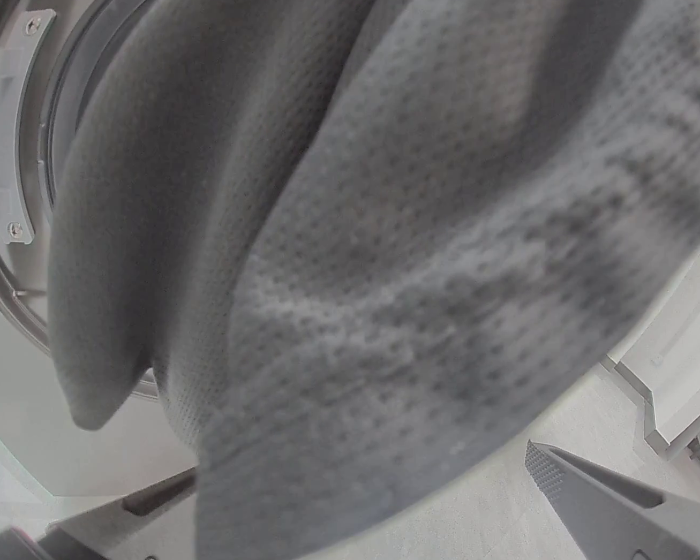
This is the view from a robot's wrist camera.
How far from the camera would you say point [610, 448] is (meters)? Maybe 0.751 meters.
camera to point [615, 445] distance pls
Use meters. 0.781 meters or so.
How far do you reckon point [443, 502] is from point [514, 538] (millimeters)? approx 204 millimeters
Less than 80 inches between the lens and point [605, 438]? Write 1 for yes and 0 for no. 1
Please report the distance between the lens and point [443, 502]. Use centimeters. It's 44.3 centimeters away.
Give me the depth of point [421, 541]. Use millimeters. Somewhere near 360 millimeters.
